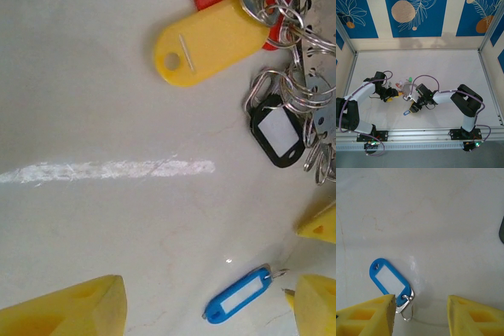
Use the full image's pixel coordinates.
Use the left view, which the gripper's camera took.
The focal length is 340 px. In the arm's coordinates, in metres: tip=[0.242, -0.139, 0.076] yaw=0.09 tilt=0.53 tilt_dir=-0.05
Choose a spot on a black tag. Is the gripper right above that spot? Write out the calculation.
Black tag: at (277, 133)
Spot straight below the gripper: (135, 188)
Offset right in the picture ≈ 0.069 m
Offset up in the picture ≈ 0.011 m
Picture right, in the arm's axes = (cos(yaw), sin(yaw)) = (cos(0.09), sin(0.09)) = (0.996, 0.090)
Picture up, in the arm's axes = (-sin(yaw), cos(yaw)) = (-0.090, 0.996)
Move = offset right × picture right + offset up × picture up = 0.069 × (0.996, 0.090) + 0.011 × (-0.090, 0.996) = (0.068, 0.017) m
New position = tip + move = (0.242, -0.139) + (0.068, 0.017) = (0.310, -0.122) m
Length of the move = √(0.068² + 0.017²) = 0.070 m
Lined up (within 0.02 m)? 0.070 ≥ 0.02, so no
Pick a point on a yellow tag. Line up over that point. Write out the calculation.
Yellow tag: at (209, 39)
Spot straight below the gripper: (135, 188)
Offset right in the picture ≈ 0.030 m
Offset up in the picture ≈ 0.058 m
Picture right, in the arm's axes = (cos(yaw), sin(yaw)) = (cos(0.09), sin(0.09)) = (0.996, 0.090)
Picture up, in the arm's axes = (-sin(yaw), cos(yaw)) = (-0.090, 0.996)
Move = offset right × picture right + offset up × picture up = 0.030 × (0.996, 0.090) + 0.058 × (-0.090, 0.996) = (0.025, 0.060) m
New position = tip + move = (0.242, -0.139) + (0.025, 0.060) = (0.267, -0.079) m
Length of the move = √(0.025² + 0.060²) = 0.065 m
Lined up before the move (within 0.02 m)? 0.065 ≥ 0.02, so no
